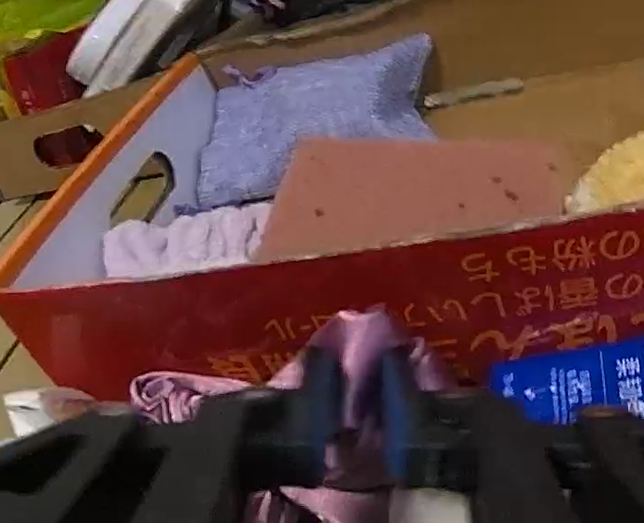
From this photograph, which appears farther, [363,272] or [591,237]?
[363,272]

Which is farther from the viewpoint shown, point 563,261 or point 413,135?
point 413,135

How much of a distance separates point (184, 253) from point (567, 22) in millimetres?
238

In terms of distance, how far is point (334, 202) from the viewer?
0.745 feet

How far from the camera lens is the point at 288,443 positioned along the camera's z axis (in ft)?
0.307

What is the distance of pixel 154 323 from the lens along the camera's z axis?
0.705ft

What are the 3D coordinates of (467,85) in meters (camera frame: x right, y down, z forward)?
(0.084, -0.101, 0.369)

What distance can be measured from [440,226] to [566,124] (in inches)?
5.81

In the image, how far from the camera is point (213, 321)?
0.205 meters

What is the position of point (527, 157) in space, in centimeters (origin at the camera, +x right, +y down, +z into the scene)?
(7.5, -3.7, 23.2)

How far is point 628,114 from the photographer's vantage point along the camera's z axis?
0.299 metres

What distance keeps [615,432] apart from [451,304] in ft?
0.316

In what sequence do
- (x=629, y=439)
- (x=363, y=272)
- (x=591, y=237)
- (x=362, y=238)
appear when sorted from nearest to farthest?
(x=629, y=439) < (x=591, y=237) < (x=363, y=272) < (x=362, y=238)

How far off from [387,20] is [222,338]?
9.01 inches

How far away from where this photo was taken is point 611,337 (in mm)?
172

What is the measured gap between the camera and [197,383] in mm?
220

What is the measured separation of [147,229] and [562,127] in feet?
0.672

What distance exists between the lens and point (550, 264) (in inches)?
6.35

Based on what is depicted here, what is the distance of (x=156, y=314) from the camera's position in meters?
0.211

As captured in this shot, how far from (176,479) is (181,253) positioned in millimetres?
194

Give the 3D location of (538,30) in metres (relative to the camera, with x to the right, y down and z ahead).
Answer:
(0.120, -0.127, 0.338)

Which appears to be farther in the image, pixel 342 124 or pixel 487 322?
pixel 342 124

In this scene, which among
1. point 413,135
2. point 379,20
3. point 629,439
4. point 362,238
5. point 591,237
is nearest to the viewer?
point 629,439
